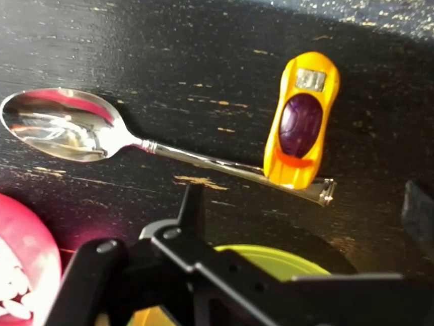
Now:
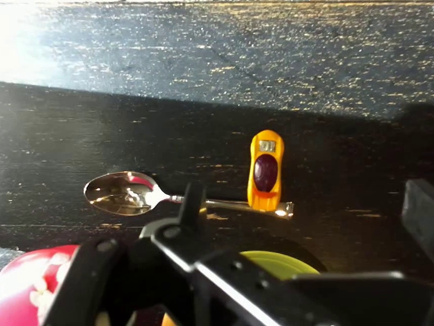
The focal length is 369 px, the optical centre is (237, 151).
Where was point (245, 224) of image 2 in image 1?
[254, 202]
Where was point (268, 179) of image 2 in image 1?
[303, 137]
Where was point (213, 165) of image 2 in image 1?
[215, 101]
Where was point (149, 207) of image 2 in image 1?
[105, 152]
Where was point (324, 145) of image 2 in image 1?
[406, 93]
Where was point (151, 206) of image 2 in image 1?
[109, 151]
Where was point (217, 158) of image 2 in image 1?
[224, 91]
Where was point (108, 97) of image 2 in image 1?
out of view
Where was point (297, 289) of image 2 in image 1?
on the gripper
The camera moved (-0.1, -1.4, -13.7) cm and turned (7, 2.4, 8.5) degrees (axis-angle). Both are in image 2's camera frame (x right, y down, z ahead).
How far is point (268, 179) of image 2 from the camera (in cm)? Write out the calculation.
In image 1: (303, 137)
Lens distortion: small
Without the rotation = (303, 137) rotated by (-7, -2.4, -8.5) degrees = (288, 174)
Disparity in x = 288 - 268 = 20 px
Pixels from centre = 288 - 237 = 51 px
Depth = (focal length * move right - pixels from centre * move ahead) / disparity = (369 * (-0.1) - 51 * (-13.7)) / 20 = (-36.9 - (-698.7)) / 20 = 661.8 / 20 = 33.1 cm
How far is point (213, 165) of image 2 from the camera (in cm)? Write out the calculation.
In image 1: (215, 101)
Lens distortion: small
Without the rotation = (215, 101) rotated by (-7, -2.4, -8.5) degrees = (196, 151)
Disparity in x = 196 - 213 = -17 px
Pixels from centre = 196 - 237 = -41 px
Depth = (focal length * move right - pixels from centre * move ahead) / disparity = (369 * (-0.1) - (-41) * (-13.7)) / (-17) = (-36.9 - 561.7) / (-17) = -598.6 / (-17) = 35.2 cm
